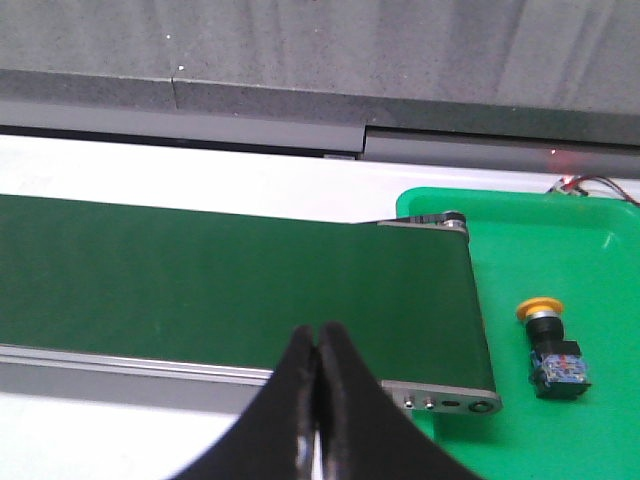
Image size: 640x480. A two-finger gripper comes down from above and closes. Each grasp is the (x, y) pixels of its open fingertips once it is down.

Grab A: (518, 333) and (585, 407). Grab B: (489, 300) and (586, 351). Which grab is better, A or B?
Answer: B

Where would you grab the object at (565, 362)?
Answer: [[505, 361], [594, 371]]

